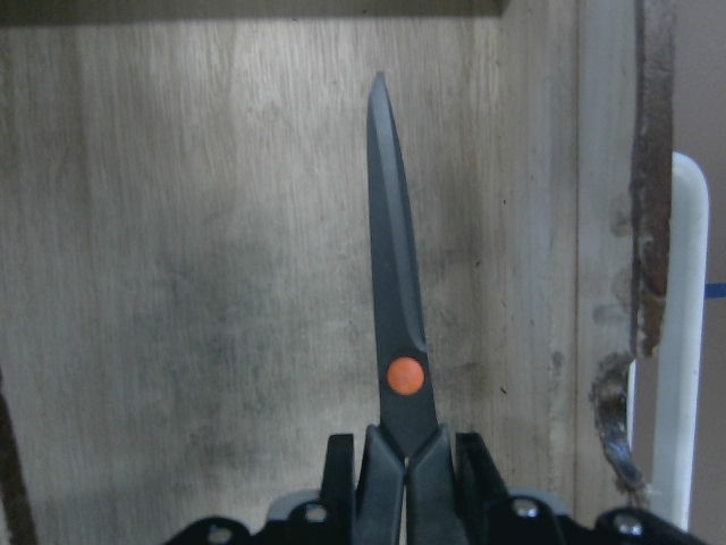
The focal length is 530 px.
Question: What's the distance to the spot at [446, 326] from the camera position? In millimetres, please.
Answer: 213

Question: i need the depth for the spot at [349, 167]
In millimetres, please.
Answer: 198

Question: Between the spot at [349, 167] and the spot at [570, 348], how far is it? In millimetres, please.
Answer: 101

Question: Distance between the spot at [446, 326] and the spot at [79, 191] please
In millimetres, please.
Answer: 145

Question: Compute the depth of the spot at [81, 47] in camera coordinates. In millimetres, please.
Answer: 179

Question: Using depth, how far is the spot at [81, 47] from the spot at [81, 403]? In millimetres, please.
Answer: 127

